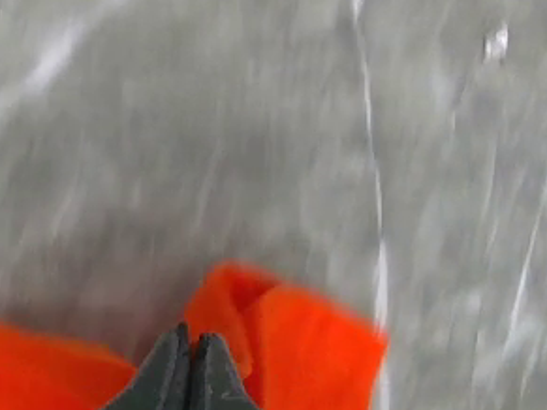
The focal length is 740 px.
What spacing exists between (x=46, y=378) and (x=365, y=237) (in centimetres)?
11.7

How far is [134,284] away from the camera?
8.97 inches

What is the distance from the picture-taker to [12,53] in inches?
8.40

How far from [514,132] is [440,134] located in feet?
0.11

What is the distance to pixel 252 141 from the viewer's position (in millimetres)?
243

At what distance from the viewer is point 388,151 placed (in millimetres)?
263

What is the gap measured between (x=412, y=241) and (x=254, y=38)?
90 millimetres

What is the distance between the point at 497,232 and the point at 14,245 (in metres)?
0.17

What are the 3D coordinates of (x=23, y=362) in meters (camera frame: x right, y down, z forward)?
(-0.074, 0.047, 0.211)

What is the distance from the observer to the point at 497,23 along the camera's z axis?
0.28 meters

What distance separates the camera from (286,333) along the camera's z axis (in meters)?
0.24

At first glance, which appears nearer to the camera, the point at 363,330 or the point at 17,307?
the point at 17,307

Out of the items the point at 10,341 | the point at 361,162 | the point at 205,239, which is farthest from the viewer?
the point at 361,162

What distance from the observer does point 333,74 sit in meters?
0.25

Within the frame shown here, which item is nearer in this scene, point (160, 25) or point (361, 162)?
point (160, 25)

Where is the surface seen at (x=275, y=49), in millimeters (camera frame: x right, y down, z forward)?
(0, -50, 245)

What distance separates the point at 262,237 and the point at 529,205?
0.11 metres

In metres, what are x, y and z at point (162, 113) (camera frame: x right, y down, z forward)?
(-0.035, -0.028, 0.231)

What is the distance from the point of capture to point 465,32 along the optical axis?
10.77 inches

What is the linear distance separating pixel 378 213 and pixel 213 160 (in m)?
0.06

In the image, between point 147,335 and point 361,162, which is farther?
point 361,162

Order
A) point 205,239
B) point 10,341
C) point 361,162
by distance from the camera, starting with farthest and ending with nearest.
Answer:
point 361,162 → point 205,239 → point 10,341

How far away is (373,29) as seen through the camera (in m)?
0.26
